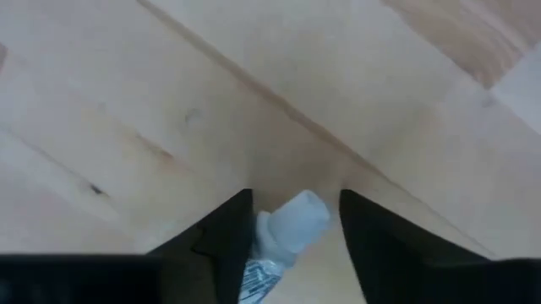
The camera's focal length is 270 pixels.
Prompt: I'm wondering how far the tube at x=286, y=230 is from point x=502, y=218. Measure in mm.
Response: 84 millimetres

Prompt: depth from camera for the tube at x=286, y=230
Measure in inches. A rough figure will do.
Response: 4 inches

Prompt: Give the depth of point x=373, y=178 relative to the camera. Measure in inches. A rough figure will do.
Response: 4 inches

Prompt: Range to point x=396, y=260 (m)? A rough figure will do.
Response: 0.07 metres

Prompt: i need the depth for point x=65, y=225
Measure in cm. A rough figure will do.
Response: 12 centimetres

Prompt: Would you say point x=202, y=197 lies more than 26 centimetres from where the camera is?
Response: no

